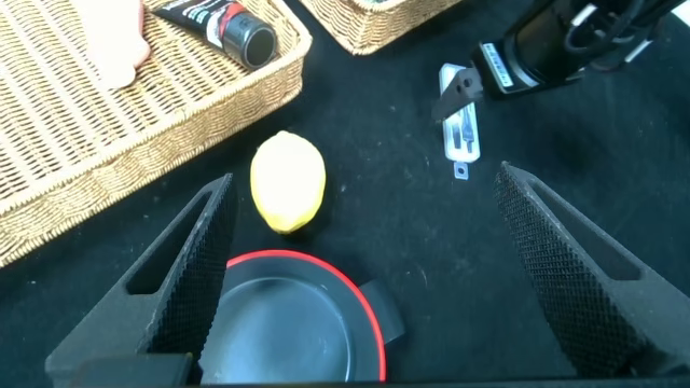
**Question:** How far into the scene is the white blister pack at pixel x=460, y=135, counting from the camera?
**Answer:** 39.1cm

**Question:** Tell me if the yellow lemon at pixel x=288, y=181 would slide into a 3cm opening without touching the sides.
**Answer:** no

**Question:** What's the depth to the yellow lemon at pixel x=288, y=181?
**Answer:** 28.1cm

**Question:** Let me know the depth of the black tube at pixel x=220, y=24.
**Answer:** 33.1cm

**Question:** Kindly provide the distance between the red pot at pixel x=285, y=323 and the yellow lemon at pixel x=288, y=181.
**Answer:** 11.7cm

